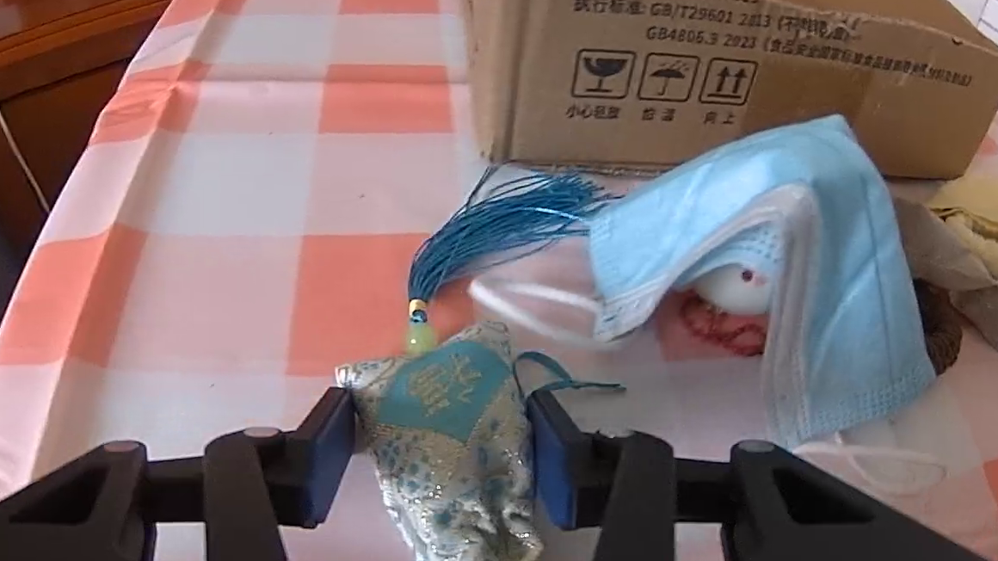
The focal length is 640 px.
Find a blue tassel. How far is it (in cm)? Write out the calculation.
Pixel: (501, 225)
Edges: (489, 191), (519, 256)
Span in the image = sqrt((519 - 489)^2 + (256 - 191)^2) = 72 px
Physical span ≈ 2.6 cm
Depth = focal length * physical span / span in the image = 640 * 2.6 / 72 = 23.1 cm
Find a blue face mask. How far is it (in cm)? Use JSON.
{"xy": [785, 243], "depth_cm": 11.7}
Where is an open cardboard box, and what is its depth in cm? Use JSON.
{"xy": [707, 36], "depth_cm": 19.3}
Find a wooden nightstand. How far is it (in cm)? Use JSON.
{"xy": [45, 10], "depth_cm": 47.8}
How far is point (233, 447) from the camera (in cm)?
9.2
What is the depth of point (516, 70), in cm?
20.4
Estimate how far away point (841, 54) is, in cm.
19.6
